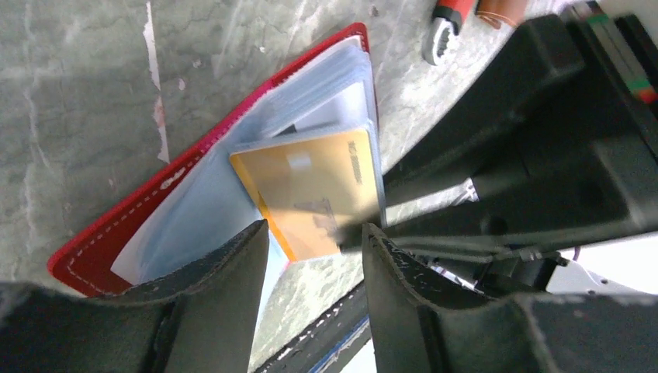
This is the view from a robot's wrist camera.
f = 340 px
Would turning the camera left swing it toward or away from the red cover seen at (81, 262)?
toward
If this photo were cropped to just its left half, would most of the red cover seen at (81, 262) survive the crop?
yes
